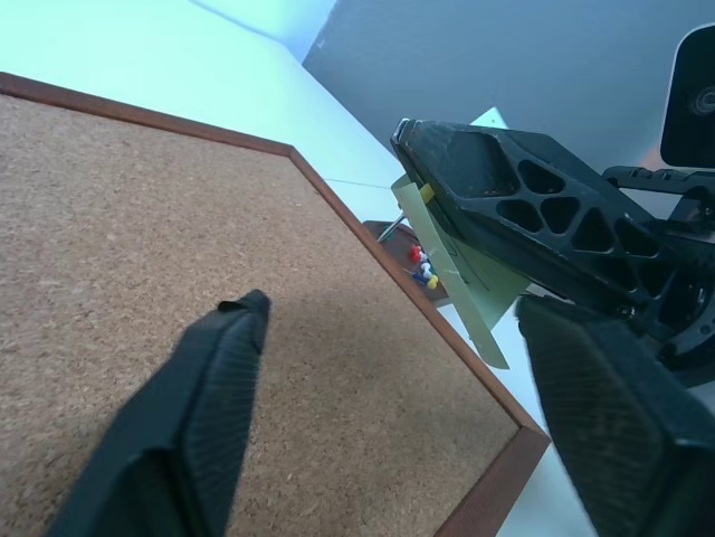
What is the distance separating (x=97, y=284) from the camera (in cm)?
15.5

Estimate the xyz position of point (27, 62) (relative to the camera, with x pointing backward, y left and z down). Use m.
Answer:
(-0.245, 0.188, -0.118)

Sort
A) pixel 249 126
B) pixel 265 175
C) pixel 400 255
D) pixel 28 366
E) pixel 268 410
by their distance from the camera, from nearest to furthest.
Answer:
pixel 28 366 < pixel 268 410 < pixel 265 175 < pixel 400 255 < pixel 249 126

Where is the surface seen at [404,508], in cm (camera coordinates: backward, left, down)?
(-16.6, -1.8, 9.1)

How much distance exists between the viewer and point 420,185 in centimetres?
9.7

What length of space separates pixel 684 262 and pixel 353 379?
0.14 metres

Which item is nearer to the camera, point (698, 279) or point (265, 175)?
point (698, 279)

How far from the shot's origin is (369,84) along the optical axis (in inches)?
30.37

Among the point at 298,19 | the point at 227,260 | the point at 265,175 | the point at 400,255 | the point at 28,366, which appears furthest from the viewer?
the point at 298,19

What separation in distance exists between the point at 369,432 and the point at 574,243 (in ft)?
0.40

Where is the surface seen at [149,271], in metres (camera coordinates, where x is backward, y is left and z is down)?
(-0.174, 0.084, 0.000)

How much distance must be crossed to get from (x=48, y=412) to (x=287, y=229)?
168 millimetres

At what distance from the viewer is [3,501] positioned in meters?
0.10

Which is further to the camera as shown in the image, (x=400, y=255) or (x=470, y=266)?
(x=400, y=255)

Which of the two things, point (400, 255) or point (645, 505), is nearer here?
point (645, 505)

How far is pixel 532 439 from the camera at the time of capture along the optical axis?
9.87 inches

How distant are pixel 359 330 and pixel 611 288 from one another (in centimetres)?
14.7

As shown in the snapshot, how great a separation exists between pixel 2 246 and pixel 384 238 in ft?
0.83

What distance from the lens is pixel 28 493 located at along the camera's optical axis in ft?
0.33

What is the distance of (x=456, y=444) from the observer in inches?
8.44

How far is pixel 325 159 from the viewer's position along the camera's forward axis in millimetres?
447

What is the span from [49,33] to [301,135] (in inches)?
8.69

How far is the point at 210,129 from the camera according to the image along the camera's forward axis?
0.30 m
